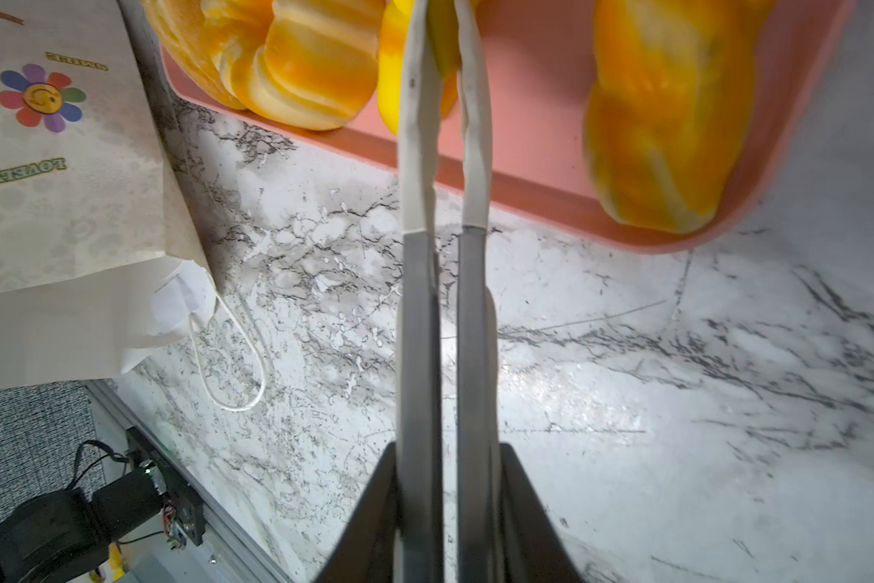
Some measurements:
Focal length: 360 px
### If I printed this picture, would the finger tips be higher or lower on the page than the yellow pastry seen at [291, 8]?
Lower.

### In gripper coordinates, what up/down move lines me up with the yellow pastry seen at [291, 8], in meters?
Up 0.11m.

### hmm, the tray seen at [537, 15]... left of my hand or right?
Right.

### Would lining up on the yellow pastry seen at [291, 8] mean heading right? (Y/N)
N.

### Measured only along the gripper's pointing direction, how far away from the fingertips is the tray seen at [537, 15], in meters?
0.10m.

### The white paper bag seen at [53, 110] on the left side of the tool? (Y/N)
Y.

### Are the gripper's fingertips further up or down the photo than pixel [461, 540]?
Up.

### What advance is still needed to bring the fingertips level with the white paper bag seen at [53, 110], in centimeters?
21cm.

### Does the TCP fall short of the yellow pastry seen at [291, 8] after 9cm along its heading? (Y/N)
Y.

